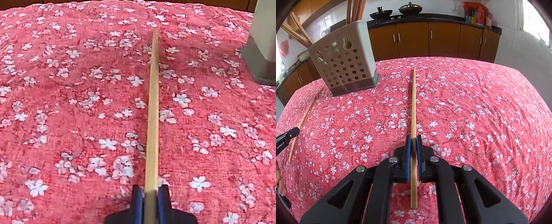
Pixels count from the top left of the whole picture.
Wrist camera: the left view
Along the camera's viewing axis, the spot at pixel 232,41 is 24.6 cm out.
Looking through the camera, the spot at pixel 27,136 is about 15.9 cm away.
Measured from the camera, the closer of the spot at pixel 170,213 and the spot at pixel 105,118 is the spot at pixel 170,213.
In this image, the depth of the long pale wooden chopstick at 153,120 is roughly 15.8 cm.
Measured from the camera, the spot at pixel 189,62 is 21.7 cm away.
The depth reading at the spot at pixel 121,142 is 15.6 cm.
